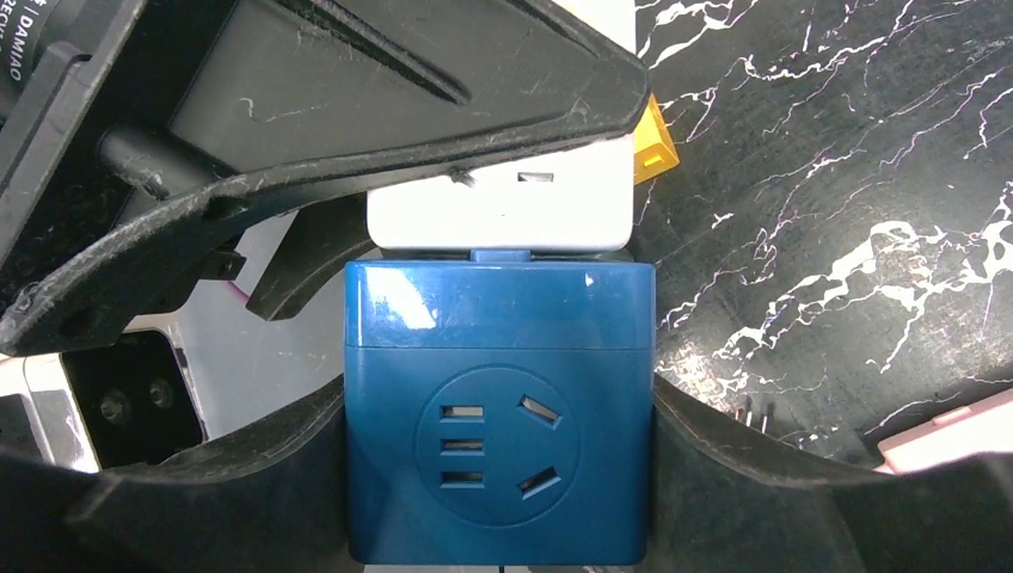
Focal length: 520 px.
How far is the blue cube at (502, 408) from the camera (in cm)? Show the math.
Actual span ~ 5.9 cm
Opposite edges: (345, 408), (651, 408)
Apparent span = 651 - 345 = 306 px
Depth = focal length * actual span / apparent span = 520 * 5.9 / 306 = 10.0 cm
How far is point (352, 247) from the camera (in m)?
0.16
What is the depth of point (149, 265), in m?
0.09
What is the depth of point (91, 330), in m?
0.09
